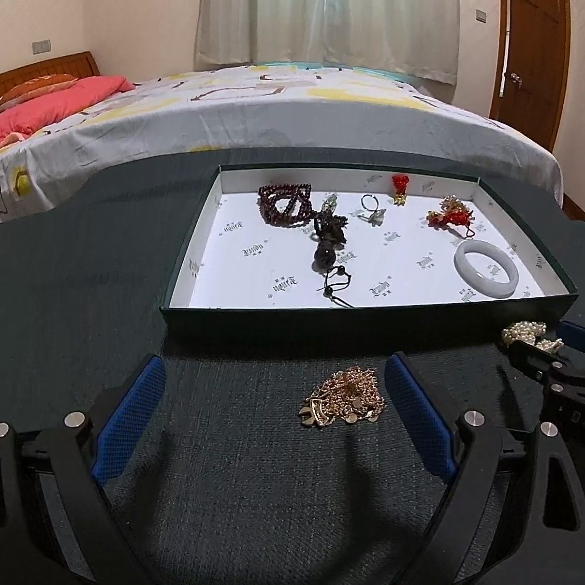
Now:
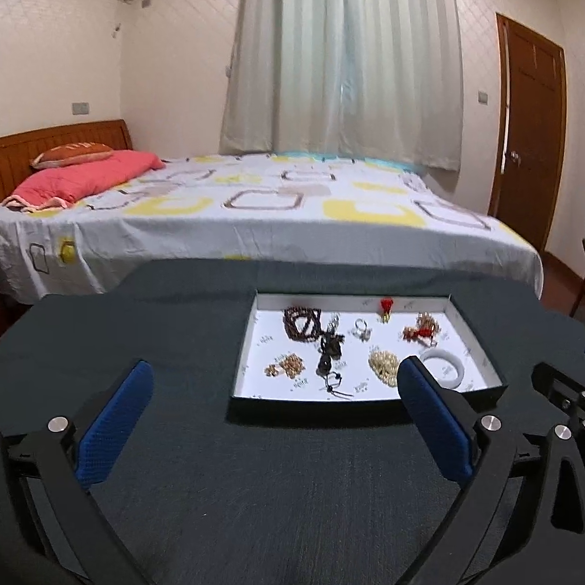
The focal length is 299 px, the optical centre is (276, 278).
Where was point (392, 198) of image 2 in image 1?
[388, 92]
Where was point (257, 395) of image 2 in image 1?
[214, 304]
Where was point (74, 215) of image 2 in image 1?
[28, 143]
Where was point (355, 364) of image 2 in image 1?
[366, 255]
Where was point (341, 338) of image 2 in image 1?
[343, 220]
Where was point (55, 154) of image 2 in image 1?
[14, 93]
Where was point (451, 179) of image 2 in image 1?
[447, 93]
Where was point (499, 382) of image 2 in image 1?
[564, 290]
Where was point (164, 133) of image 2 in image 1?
[133, 57]
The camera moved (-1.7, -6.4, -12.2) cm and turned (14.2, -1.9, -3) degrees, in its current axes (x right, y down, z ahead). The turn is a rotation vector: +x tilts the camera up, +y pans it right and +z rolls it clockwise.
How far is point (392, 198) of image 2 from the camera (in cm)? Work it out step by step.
In image 1: (388, 92)
Lens distortion: too large to triangulate
Depth by eye ≈ 87.3 cm
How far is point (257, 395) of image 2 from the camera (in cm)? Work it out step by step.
In image 1: (214, 304)
Lens distortion: too large to triangulate
Depth by eye ≈ 31.5 cm
